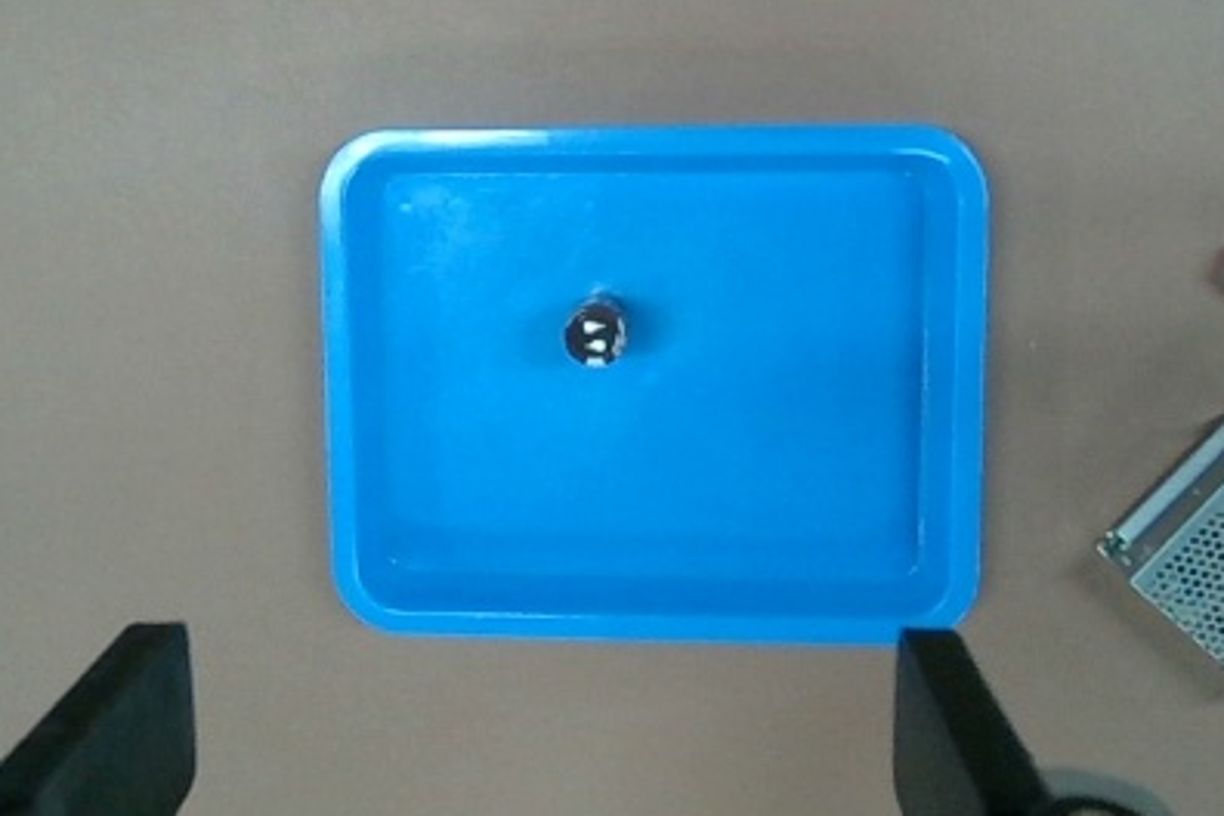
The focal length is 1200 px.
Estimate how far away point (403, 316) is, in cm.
63.9
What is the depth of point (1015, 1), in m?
0.61
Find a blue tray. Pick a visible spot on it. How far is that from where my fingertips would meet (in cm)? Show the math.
Where the fingertips would meet: at (543, 694), depth ~ 16.4 cm
Blue tray: at (749, 474), depth ~ 63.7 cm
Forward = object depth - fingertip depth = 63.7 - 16.4 = 47.3 cm
Right of the fingertips ~ 8.0 cm
Down from the fingertips ~ 6.1 cm
Distance = sqrt(forward**2 + right**2 + down**2) = sqrt(47.3**2 + 8.0**2 + 6.1**2) = 48.4 cm
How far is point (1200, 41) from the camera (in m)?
0.61
